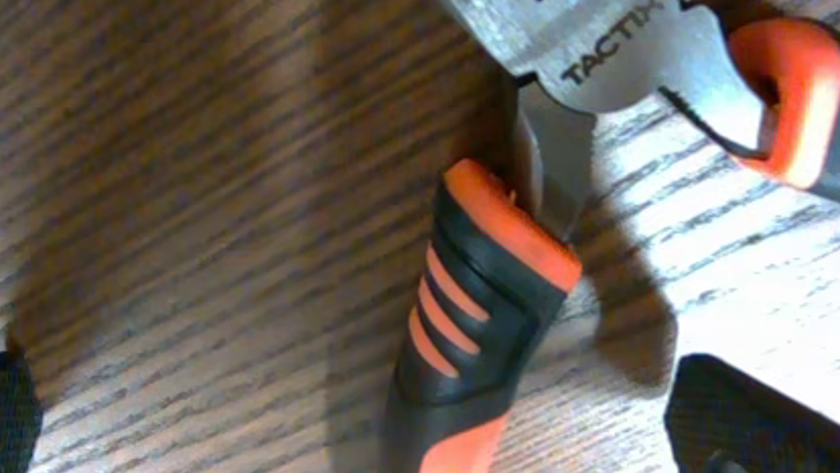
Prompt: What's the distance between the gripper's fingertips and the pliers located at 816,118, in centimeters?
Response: 6.7 centimeters, roughly.

